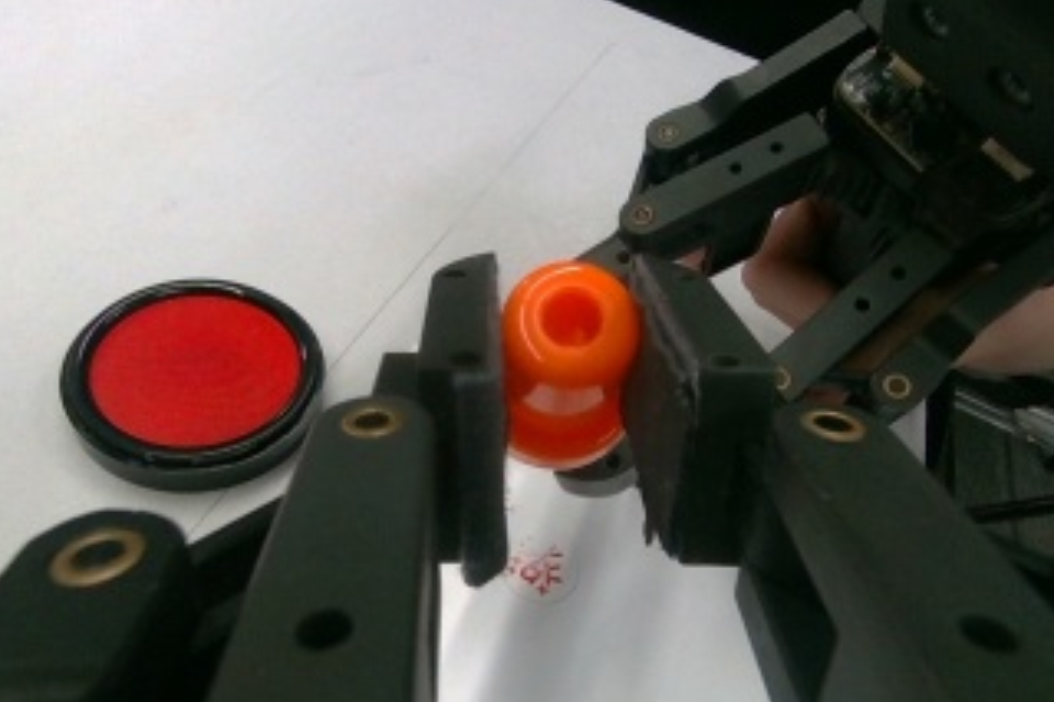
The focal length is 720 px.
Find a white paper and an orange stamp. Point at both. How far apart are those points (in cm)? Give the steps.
White paper: at (607, 683), depth ≈ 18.4 cm
Orange stamp: at (568, 360), depth ≈ 10.0 cm
Offset across the image ≈ 8.2 cm
Depth offset = 18.4 − 10.0 = 8.4 cm
Distance = √(offset across the image² + depth offset²) = √(8.2² + 8.4²) = 11.7 cm
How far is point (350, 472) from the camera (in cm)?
6.8
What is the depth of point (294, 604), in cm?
5.4
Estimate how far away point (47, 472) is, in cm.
18.5
